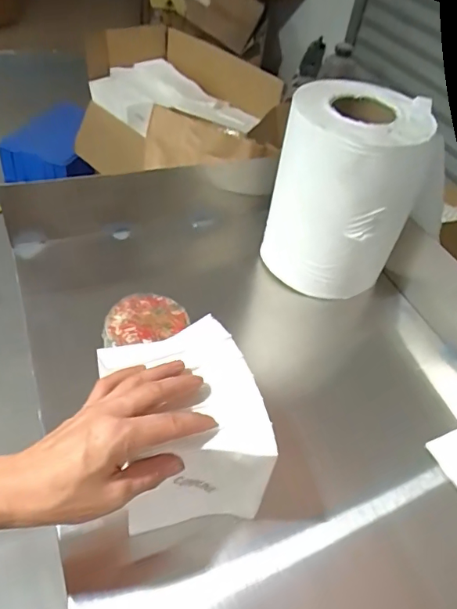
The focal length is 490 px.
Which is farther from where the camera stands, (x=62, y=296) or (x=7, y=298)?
(x=7, y=298)

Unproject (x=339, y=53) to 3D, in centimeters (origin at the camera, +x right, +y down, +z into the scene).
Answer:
(43.0, -97.4, 189.5)

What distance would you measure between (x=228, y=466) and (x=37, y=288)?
499mm

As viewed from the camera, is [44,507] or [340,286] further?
[340,286]

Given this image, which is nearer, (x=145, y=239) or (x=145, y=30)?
(x=145, y=239)

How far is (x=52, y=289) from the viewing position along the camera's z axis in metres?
0.77

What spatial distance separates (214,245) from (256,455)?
0.51 meters

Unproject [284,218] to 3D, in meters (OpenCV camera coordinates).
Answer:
(0.077, -0.118, 0.672)

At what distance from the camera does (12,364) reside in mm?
1552

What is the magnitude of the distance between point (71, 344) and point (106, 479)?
22.66 inches

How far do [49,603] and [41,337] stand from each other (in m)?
0.76

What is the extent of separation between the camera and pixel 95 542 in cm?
49.4

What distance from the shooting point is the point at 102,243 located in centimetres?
72.7

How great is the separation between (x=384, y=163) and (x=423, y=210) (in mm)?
144

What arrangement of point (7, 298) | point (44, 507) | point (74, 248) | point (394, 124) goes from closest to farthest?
point (44, 507) < point (394, 124) < point (74, 248) < point (7, 298)

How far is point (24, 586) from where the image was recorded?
118.8 cm

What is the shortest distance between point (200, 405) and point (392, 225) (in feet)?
1.18

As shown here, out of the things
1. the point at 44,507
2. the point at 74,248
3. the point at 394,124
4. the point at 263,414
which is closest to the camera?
the point at 44,507

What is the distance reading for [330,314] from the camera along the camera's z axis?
2.287 feet

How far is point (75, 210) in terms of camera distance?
0.67m

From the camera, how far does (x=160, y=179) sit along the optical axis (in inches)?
26.70

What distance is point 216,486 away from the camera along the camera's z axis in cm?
41.4

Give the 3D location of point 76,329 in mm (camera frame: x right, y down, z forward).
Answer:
(-263, 43, 844)
